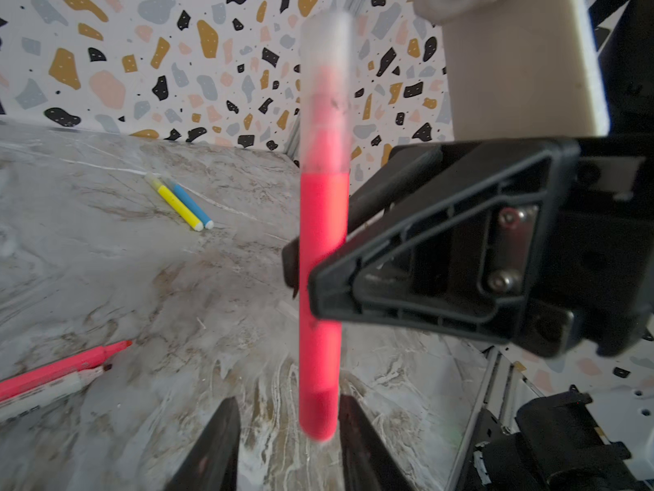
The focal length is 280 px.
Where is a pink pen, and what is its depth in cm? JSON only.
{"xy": [322, 213], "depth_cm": 8.3}
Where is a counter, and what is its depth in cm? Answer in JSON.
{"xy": [31, 255], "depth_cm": 29.7}
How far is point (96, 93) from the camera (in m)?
0.489
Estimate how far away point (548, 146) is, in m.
0.081
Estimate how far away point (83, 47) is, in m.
0.440
